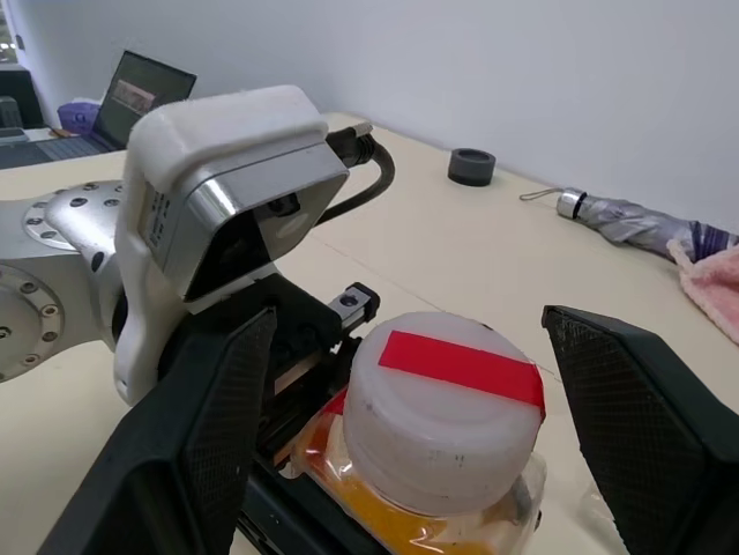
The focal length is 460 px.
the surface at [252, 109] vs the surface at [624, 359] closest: The surface at [624, 359]
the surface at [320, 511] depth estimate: 102 millimeters
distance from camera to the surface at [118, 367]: 135 millimeters
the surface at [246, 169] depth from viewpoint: 96 millimeters
